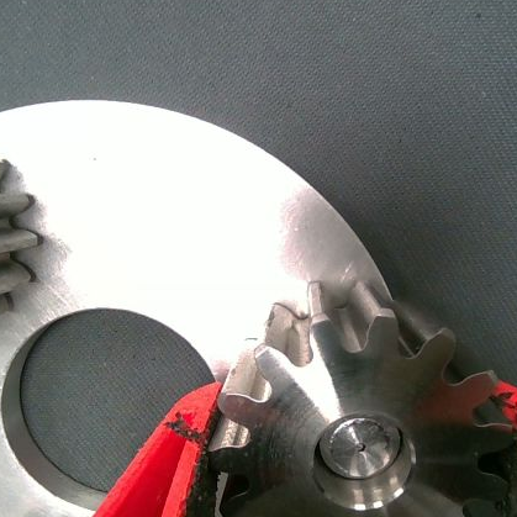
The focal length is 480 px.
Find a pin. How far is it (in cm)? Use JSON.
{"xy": [360, 447], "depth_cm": 7.6}
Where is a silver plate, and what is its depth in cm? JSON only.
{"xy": [157, 206], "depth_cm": 10.0}
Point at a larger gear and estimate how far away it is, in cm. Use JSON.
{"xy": [305, 397], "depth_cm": 7.3}
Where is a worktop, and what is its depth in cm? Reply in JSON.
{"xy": [502, 132], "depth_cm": 10.9}
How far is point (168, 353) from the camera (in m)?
0.112
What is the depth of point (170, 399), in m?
0.115
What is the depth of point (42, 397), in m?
0.114
